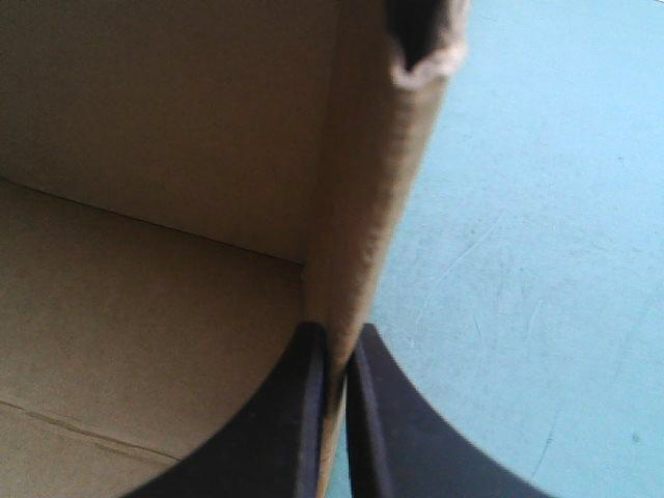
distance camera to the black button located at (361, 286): black button not found
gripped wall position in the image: (550, 260)
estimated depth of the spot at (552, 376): 234 millimeters
